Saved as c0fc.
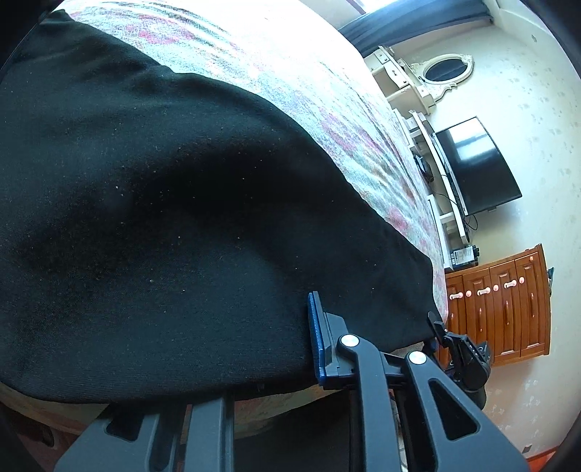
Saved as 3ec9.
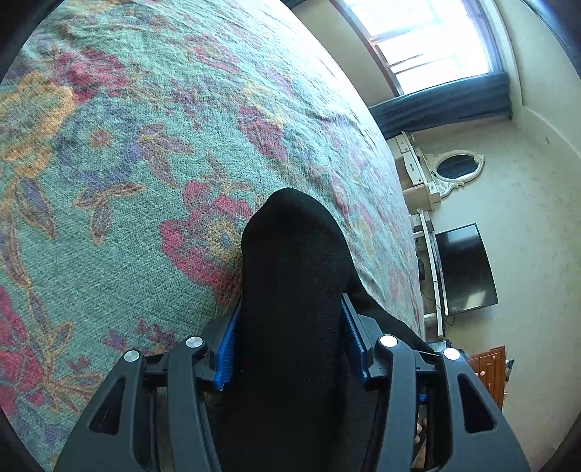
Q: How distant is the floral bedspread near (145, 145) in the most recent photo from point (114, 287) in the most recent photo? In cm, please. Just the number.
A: 7.5
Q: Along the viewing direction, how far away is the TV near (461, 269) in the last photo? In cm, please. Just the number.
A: 154.8
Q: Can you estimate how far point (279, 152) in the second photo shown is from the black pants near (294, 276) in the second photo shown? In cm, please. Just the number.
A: 14.0
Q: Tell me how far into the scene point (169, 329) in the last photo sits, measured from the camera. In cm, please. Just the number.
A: 8.4
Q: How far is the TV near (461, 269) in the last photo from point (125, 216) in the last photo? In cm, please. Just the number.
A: 219.1
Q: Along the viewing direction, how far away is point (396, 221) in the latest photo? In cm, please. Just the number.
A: 67.1
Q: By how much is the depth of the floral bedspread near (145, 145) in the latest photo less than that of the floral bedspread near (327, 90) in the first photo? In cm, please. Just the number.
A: 21.1
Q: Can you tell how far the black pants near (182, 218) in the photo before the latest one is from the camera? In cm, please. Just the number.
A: 9.2
